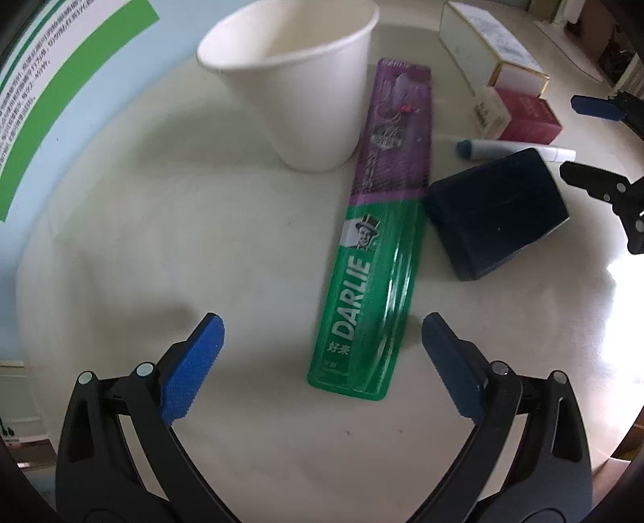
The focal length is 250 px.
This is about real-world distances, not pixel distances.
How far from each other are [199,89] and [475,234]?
9.27 inches

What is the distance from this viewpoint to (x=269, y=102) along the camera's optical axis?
0.073m

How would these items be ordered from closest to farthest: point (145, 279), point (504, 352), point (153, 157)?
point (504, 352) → point (145, 279) → point (153, 157)

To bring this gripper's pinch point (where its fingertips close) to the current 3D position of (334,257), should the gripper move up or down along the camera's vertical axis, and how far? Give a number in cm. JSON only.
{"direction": "up", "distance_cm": 3.3}

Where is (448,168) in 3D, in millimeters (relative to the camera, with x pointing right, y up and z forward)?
(72, 48, 121)

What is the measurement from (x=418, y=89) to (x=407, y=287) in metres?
0.131

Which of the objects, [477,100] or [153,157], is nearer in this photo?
[477,100]

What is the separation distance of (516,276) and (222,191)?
0.565ft

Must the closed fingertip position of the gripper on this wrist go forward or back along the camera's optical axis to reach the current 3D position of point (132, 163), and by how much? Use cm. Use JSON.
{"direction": "forward", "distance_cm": 2.7}

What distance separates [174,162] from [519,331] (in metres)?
0.241

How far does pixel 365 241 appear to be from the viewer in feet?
0.384

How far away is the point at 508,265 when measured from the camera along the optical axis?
0.104 meters

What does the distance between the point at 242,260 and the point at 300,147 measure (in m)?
0.063

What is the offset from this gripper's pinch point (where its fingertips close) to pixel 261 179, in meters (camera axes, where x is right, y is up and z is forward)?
(-0.034, 0.076, 0.002)

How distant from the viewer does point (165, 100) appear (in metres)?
0.172

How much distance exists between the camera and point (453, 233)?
10.0 centimetres

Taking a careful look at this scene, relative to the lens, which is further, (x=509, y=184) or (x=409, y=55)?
(x=409, y=55)

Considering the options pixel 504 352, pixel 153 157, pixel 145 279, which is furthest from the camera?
pixel 153 157

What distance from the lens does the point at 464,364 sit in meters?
0.065

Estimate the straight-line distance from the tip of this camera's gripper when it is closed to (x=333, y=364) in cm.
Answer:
2.9

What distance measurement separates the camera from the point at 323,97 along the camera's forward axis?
0.241 ft

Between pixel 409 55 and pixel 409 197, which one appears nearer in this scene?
pixel 409 197

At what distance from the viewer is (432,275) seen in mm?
111

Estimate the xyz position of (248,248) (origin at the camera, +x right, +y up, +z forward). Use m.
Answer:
(-0.038, 0.003, 0.125)

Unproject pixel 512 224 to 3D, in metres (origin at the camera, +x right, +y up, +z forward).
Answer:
(0.094, 0.015, 0.096)

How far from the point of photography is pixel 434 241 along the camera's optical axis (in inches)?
4.52

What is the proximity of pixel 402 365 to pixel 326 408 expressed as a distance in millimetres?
42
